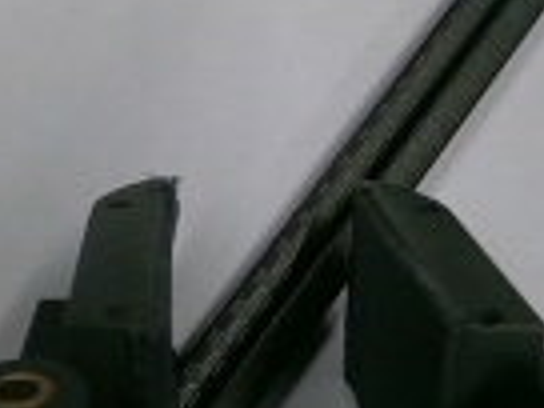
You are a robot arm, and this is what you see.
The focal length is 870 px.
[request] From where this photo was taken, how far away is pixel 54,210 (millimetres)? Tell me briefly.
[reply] Measured from the camera, pixel 54,210 is 117 mm away.
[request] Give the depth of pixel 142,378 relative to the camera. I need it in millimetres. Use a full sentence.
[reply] From the viewpoint of this photo, pixel 142,378 is 72 mm away.
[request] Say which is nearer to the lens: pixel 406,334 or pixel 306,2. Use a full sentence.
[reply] When pixel 406,334 and pixel 306,2 are compared by distance to the camera, the closer is pixel 406,334.
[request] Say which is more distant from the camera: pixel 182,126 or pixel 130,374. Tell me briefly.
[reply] For pixel 182,126 versus pixel 130,374, the deeper object is pixel 182,126.
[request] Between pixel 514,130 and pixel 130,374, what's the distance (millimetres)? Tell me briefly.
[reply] Pixel 514,130 and pixel 130,374 sit about 78 mm from each other.
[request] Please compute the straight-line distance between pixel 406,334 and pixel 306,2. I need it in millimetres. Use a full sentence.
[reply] Pixel 306,2 lies at a distance from pixel 406,334 of about 70 mm.
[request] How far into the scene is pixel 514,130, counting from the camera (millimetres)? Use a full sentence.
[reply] From where the picture was taken, pixel 514,130 is about 130 mm away.
